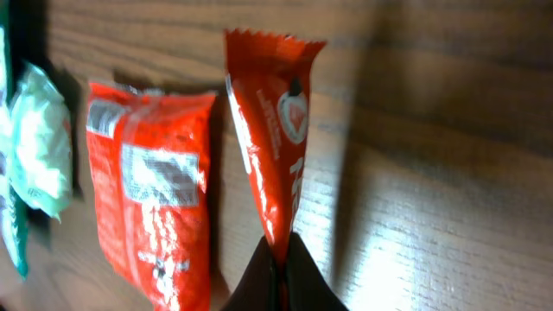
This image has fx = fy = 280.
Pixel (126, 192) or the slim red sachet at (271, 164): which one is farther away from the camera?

pixel (126, 192)

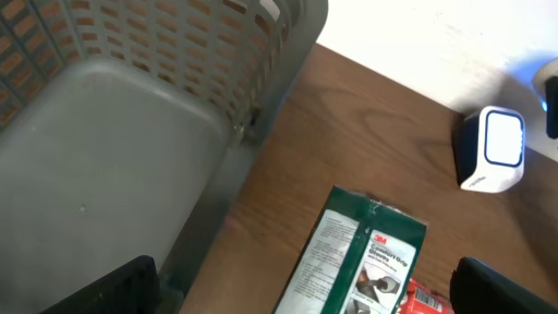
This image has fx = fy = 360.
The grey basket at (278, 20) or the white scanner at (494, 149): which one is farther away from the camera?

the white scanner

